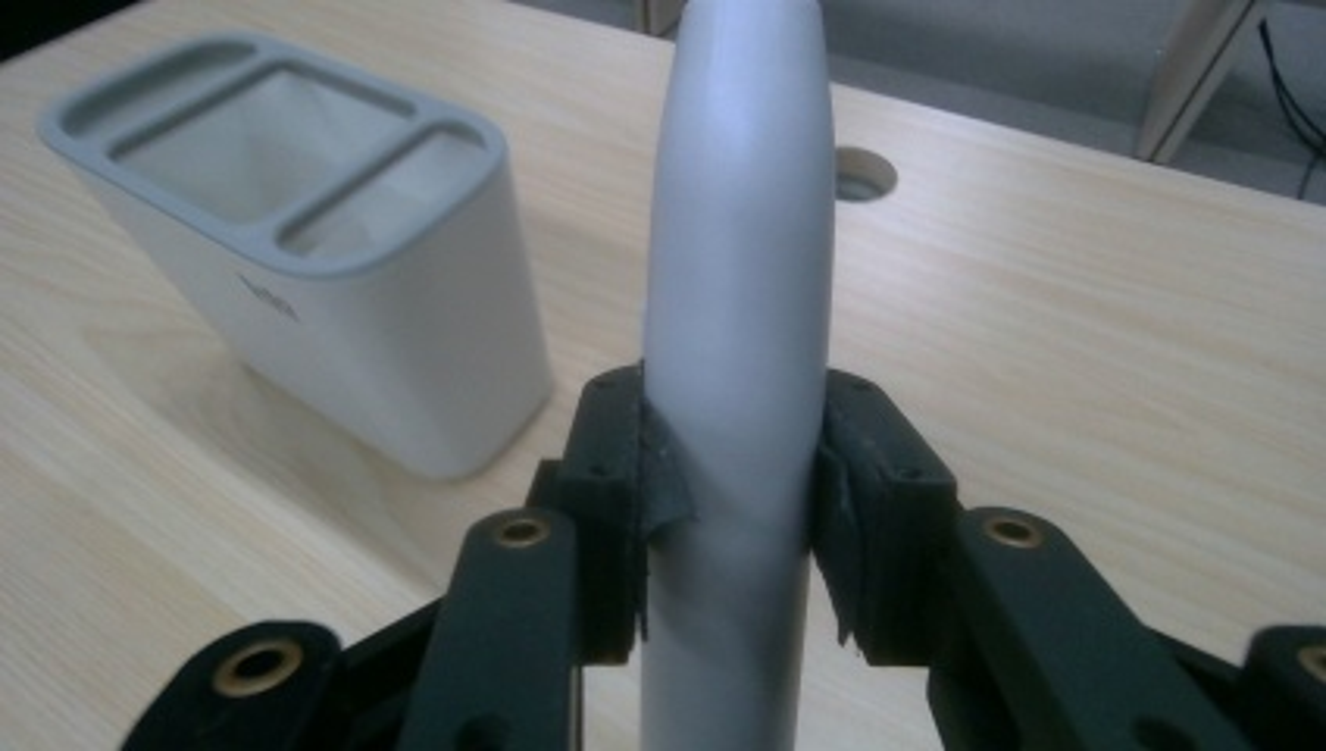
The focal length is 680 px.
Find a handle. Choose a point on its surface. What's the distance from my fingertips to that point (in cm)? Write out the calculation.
Where the fingertips would meet: at (715, 414), depth ≈ 11.2 cm
Handle: at (730, 314), depth ≈ 8.3 cm
Ahead = object depth - fingertip depth = 8.3 - 11.2 = -2.9 cm
Right of the fingertips ≈ 0.0 cm
Down from the fingertips ≈ -1.4 cm
Distance = √(ahead² + right² + down²) = √((-2.9)² + 0.0² + (-1.4)²) = 3.2 cm
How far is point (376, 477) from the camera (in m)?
0.261
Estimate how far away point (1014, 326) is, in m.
0.300
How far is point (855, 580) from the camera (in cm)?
7.7
